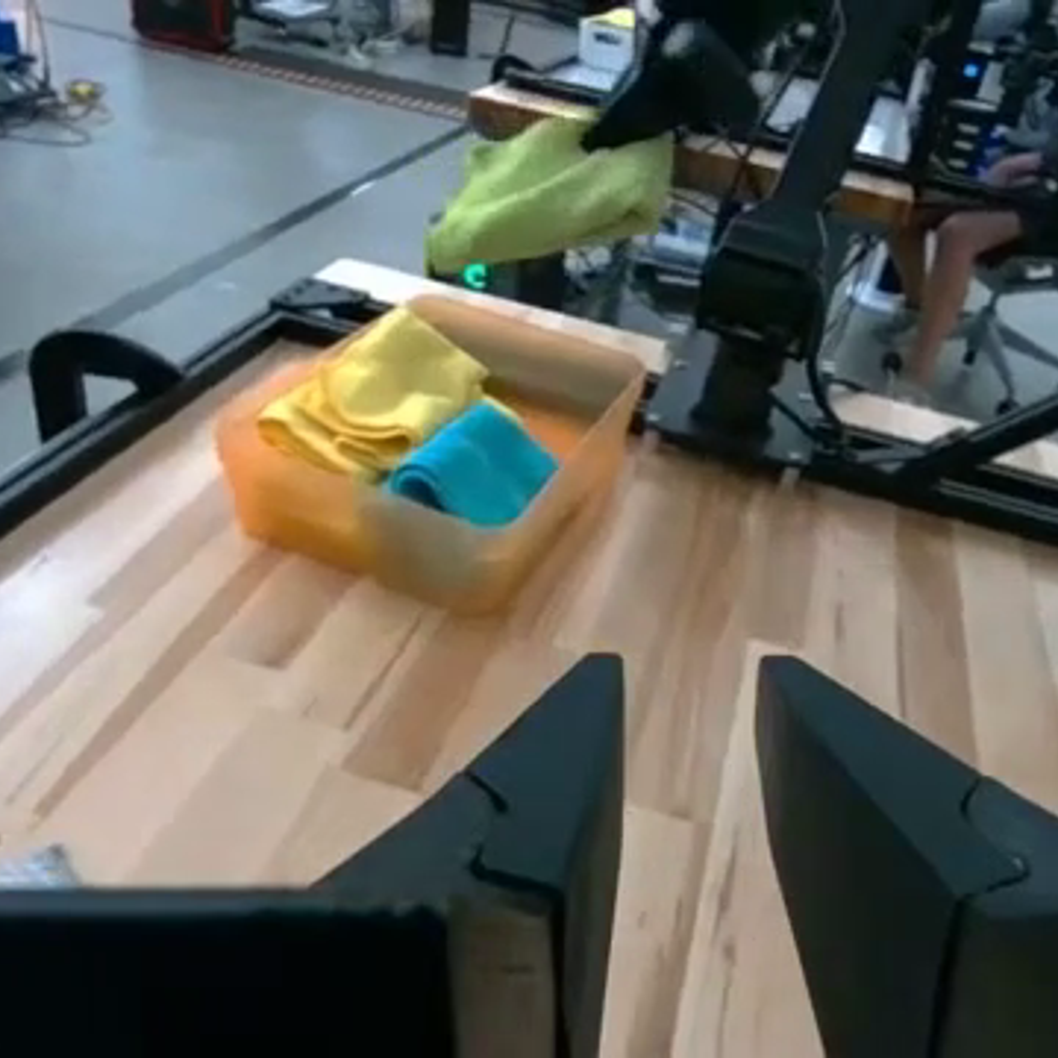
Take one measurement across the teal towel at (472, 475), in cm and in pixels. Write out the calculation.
Real size ≈ 6.8 cm
Edge pixels: (432, 435), (515, 518)
Size in the image = √((515 - 432)² + (518 - 435)²) = 117 px
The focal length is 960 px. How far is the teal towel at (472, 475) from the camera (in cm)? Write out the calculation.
Distance from the camera = focal length · real size / size in the image = 960 · 6.8 / 117 = 55.8 cm
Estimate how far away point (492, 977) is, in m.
0.04
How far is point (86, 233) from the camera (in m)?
3.11
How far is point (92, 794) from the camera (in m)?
0.40
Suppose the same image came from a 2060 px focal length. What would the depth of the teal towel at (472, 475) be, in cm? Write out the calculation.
Distance from the camera = focal length · real size / size in the image = 2060 · 6.8 / 117 = 119.7 cm
